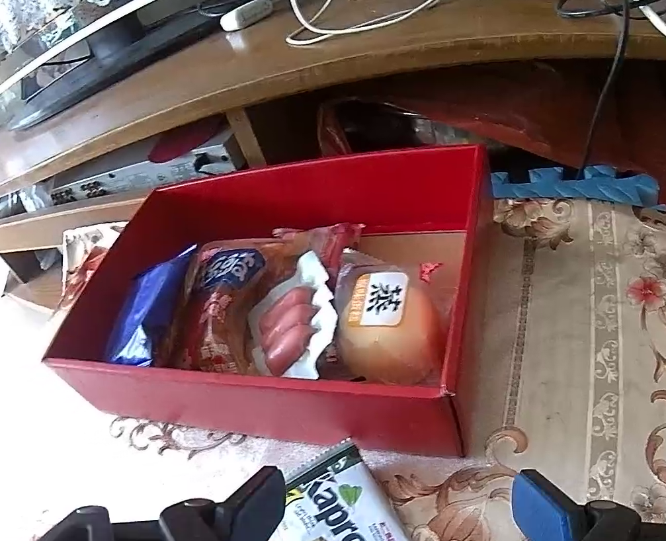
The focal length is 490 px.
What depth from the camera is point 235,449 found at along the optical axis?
28.4 centimetres

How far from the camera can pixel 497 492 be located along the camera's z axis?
0.215 meters

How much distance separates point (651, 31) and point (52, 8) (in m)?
0.744

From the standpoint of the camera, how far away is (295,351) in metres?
0.274

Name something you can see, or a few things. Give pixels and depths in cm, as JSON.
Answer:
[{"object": "blue packet", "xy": [145, 313], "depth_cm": 29.7}, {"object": "red box", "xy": [260, 396], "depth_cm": 23.2}, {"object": "sausage pack", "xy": [287, 327], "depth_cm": 28.8}, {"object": "wrapped bun", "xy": [386, 327], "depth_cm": 25.4}, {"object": "wooden TV stand", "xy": [327, 55], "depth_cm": 33.8}]

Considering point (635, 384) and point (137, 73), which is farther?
point (137, 73)

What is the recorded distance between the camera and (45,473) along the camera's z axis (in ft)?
1.049

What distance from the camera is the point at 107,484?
295mm

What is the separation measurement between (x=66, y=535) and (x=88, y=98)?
0.651m

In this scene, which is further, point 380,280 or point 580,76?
point 580,76

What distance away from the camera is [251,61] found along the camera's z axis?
15.51 inches

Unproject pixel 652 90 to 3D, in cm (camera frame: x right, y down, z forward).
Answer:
(31.8, -20.5, 41.2)

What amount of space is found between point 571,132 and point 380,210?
18.0 cm

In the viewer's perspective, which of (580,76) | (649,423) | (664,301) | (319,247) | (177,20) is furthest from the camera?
(177,20)

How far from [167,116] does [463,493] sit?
35.3 centimetres

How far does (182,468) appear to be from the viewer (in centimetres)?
28.6

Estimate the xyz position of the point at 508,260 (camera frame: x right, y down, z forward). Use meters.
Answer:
(0.116, -0.009, 0.317)

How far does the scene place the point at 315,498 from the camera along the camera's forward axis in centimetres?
22.8
